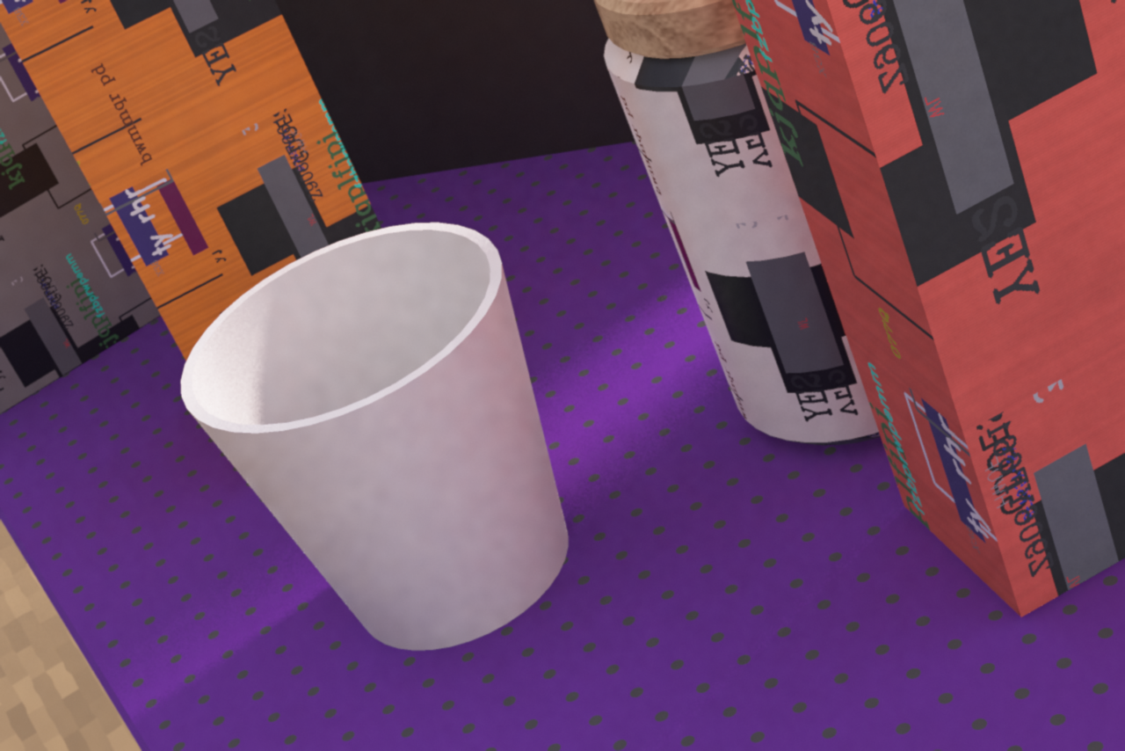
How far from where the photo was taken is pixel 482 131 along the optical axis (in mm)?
765

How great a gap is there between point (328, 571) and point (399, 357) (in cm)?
6.7

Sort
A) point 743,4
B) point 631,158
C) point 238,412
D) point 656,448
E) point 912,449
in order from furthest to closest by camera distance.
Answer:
point 631,158
point 656,448
point 238,412
point 912,449
point 743,4

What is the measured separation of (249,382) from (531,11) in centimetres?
22.0

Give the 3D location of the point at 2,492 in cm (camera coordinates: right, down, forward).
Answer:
(-18.5, 3.9, 70.2)

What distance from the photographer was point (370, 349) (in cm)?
57.9

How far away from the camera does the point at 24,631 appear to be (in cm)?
181.2

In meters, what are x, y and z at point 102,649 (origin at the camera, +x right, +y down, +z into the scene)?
(-0.131, 0.078, 0.608)

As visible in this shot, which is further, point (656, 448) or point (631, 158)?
point (631, 158)

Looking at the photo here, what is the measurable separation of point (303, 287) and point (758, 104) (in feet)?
0.460

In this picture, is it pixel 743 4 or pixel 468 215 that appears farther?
pixel 468 215

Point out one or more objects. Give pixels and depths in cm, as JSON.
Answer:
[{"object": "cup", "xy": [406, 460], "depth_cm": 51.0}]

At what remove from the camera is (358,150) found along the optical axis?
0.788m

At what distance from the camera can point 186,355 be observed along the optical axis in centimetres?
62.2

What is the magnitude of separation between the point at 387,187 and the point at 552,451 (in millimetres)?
210

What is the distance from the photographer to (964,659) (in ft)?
1.583

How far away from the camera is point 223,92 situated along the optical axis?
593mm

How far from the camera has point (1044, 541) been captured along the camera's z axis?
47.9 centimetres
